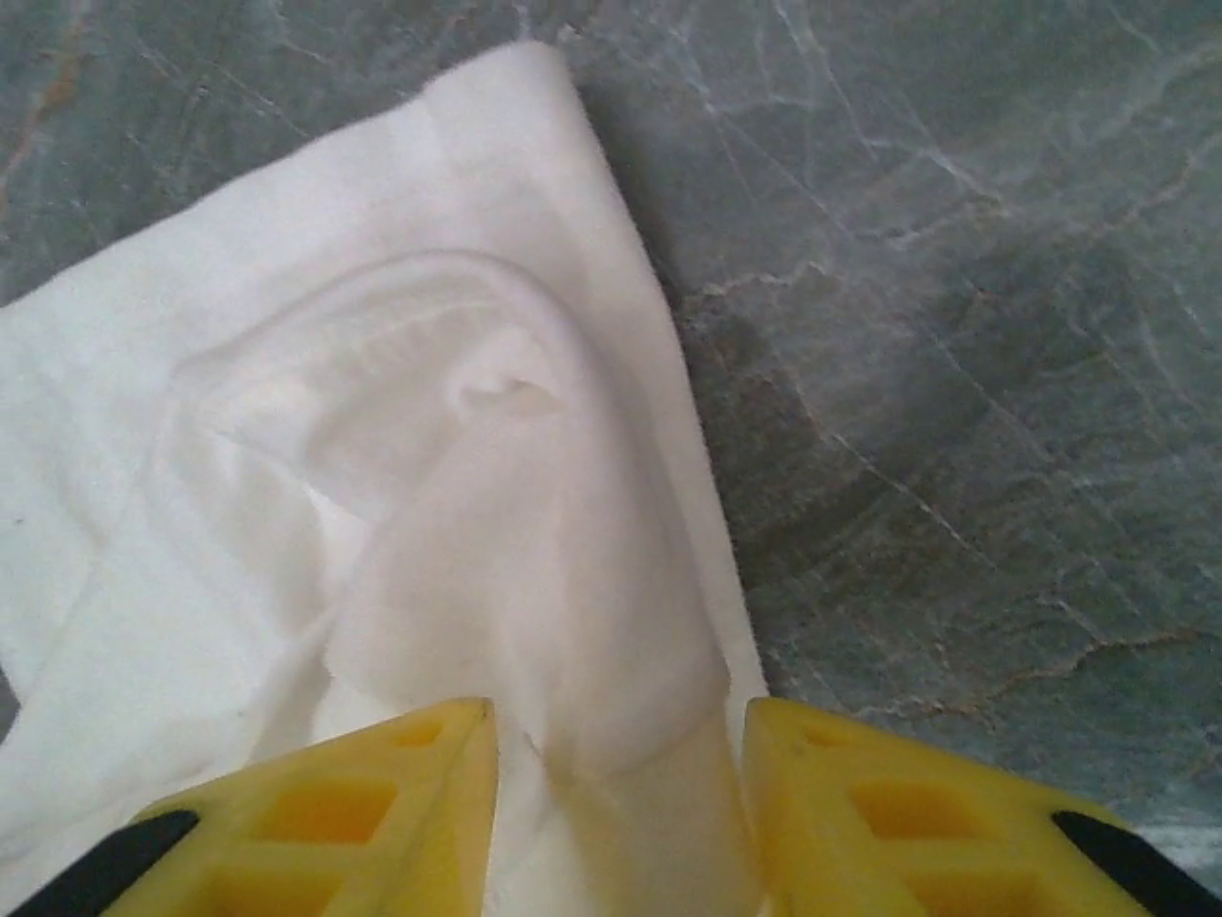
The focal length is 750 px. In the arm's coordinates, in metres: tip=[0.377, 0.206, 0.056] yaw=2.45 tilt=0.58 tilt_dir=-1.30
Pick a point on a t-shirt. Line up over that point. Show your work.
T-shirt: at (499, 575)
Spot straight below the gripper: (639, 716)
Gap right in the image ≈ -0.028 m
Gap up in the image ≈ 0.013 m
Image right, in the arm's axes = (cos(yaw), sin(yaw)) = (cos(2.45), sin(2.45)) = (-0.770, 0.638)
Image up, in the arm's axes = (-sin(yaw), cos(yaw)) = (-0.638, -0.770)
Move = gap right · image right + gap up · image up = -0.028 · (-0.770, 0.638) + 0.013 · (-0.638, -0.770) = (0.013, -0.028) m
Target = tip + move = (0.377, 0.206) + (0.013, -0.028) = (0.390, 0.178) m
Length of the move = √(0.013² + (-0.028)²) = 0.031 m
Lined up to begin with (within 0.02 m)? 0.031 ≥ 0.02, so no
